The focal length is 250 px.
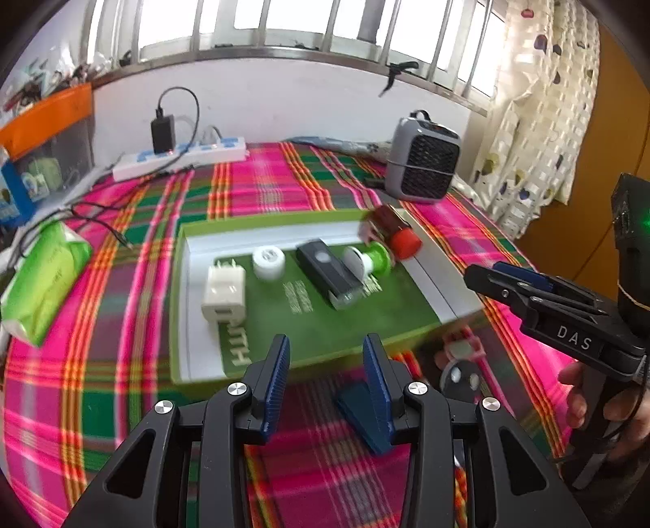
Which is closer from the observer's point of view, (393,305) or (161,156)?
(393,305)

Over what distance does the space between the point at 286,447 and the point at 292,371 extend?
52 mm

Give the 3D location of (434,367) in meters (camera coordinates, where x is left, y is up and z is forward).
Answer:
(-0.089, -0.074, 0.180)

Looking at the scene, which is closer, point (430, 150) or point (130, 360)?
point (130, 360)

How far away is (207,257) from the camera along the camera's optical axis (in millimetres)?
218

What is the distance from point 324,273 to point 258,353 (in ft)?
0.260

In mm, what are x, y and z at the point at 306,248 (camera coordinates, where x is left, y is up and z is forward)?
(15, 24, 215)

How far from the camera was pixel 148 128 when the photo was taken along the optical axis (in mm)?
366

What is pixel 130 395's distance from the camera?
12.1 centimetres

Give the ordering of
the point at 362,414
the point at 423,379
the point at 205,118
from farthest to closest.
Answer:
the point at 205,118 → the point at 423,379 → the point at 362,414

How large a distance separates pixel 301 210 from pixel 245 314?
6.31 inches

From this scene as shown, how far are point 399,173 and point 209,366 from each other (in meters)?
0.329

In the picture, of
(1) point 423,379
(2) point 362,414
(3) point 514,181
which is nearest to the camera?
(2) point 362,414

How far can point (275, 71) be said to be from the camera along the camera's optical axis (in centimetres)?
37.3

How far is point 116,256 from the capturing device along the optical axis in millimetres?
199

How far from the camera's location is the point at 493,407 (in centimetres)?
6.0

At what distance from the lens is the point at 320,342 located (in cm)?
17.9

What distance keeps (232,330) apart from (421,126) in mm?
334

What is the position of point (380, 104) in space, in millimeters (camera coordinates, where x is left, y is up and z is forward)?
(-132, 401, 476)

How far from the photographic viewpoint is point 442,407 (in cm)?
6.5

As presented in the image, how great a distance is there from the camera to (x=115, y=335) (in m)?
0.147

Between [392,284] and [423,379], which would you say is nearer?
[423,379]

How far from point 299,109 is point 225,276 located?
0.448m
